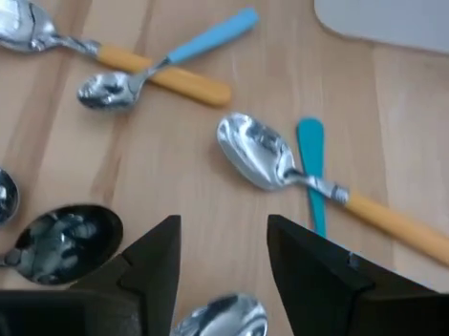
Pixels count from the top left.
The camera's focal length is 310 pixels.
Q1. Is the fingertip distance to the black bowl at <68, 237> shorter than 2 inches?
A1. no

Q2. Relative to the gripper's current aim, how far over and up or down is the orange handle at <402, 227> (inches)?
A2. 5.0 right; 1.9 down

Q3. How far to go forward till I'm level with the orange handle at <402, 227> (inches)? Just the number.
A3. 3.2

